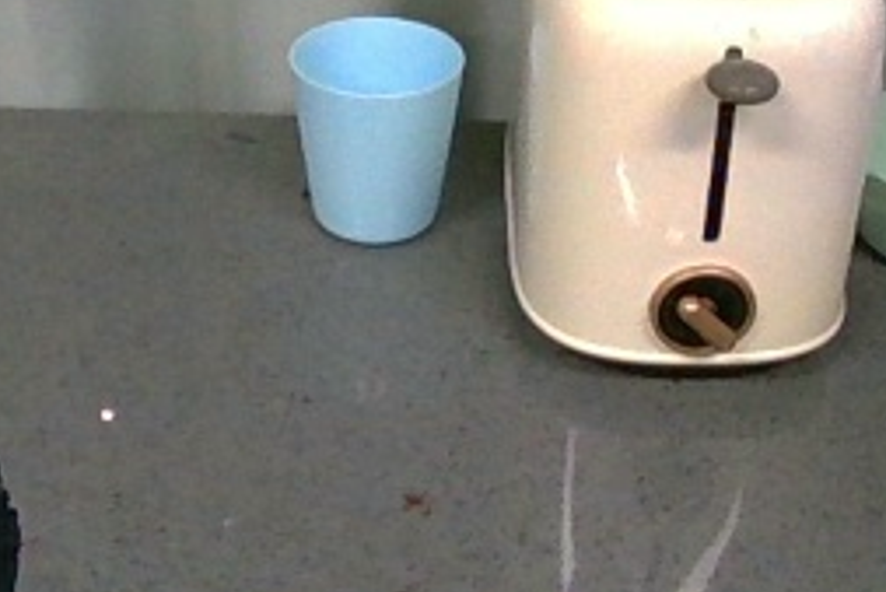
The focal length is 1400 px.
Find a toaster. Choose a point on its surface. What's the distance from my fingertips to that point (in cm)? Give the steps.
Where the fingertips would meet: pixel (582, 511), depth ≈ 10.2 cm
Toaster: pixel (691, 127), depth ≈ 48.9 cm
Forward = object depth - fingertip depth = 48.9 - 10.2 = 38.7 cm
Right of the fingertips ≈ 7.2 cm
Down from the fingertips ≈ -5.2 cm
Straight-line distance = √(forward² + right² + down²) = √(38.7² + 7.2² + (-5.2)²) = 39.7 cm
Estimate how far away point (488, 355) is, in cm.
57.3
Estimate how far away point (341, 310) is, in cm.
59.9
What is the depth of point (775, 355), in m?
0.548
